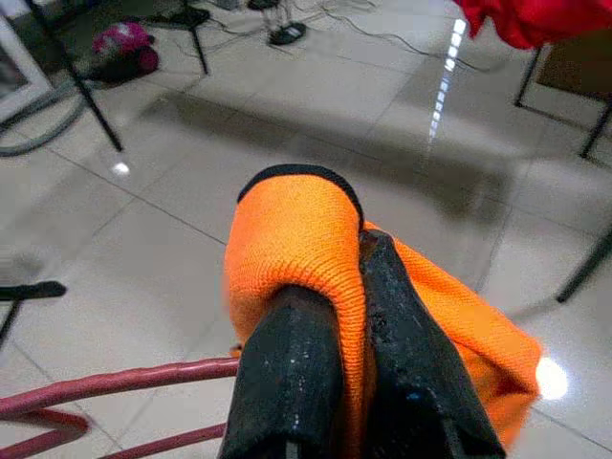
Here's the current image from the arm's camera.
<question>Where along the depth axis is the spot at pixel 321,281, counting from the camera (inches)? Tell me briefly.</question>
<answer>About 2.7in.</answer>
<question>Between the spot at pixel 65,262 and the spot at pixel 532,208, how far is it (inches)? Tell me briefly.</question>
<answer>roughly 54.6in</answer>
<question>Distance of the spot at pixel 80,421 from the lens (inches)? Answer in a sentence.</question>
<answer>It's about 6.4in away.</answer>
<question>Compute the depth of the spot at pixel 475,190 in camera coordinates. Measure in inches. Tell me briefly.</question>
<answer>Estimated at 43.4in.</answer>
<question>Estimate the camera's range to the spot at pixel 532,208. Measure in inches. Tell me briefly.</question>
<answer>41.0in, roughly.</answer>
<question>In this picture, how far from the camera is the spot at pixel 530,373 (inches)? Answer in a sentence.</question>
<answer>I'd say 4.3in.</answer>
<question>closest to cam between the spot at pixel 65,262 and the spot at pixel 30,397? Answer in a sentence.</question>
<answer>The spot at pixel 30,397 sits closer.</answer>
